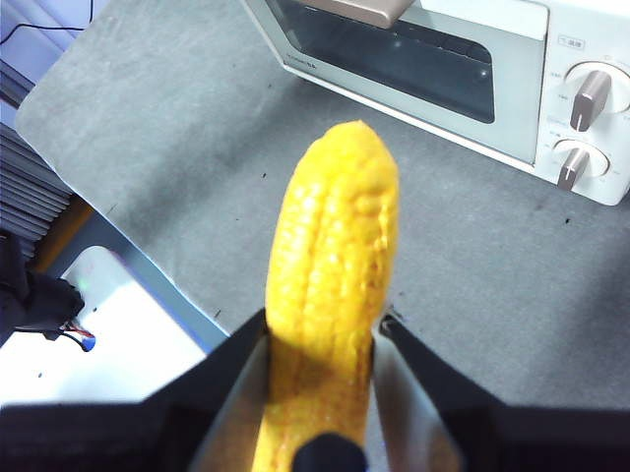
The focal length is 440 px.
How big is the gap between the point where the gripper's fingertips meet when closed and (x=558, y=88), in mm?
215

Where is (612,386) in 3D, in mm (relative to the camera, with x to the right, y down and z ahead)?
(208, 109, 318)

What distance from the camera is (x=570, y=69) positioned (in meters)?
0.24

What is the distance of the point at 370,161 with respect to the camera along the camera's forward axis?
10.9cm

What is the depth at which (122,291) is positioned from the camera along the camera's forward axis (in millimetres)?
498

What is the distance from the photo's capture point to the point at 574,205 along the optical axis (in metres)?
0.37

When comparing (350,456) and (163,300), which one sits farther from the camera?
(163,300)

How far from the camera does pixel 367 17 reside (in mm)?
264

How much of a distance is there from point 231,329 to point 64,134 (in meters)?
0.43

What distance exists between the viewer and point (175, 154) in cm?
55.3

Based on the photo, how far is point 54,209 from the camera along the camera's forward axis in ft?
5.49

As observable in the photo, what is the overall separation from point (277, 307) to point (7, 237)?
0.42 m

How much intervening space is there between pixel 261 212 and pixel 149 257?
144 millimetres

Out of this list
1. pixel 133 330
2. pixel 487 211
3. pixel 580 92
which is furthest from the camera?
pixel 133 330

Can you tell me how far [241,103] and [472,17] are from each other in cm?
34.9

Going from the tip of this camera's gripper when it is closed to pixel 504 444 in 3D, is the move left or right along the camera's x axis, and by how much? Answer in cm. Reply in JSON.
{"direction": "right", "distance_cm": 2.3}

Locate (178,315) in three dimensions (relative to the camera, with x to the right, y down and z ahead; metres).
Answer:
(-0.151, 0.085, 0.467)

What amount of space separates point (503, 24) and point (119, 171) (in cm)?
49.3

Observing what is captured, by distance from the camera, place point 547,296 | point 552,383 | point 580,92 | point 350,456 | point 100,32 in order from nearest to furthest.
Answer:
point 350,456 → point 580,92 → point 552,383 → point 547,296 → point 100,32

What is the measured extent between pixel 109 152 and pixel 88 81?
0.16 metres

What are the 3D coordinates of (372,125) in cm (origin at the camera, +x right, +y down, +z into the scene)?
(5.2, -11.5, 46.7)

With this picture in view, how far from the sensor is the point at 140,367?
1.484 ft

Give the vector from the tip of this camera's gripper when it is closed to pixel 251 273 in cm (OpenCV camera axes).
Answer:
(-7.3, 1.4, 31.9)

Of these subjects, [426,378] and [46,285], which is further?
[46,285]

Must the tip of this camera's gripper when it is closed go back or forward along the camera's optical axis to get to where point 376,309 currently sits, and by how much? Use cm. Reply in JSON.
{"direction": "back", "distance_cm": 2.0}

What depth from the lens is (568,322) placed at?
1.125ft
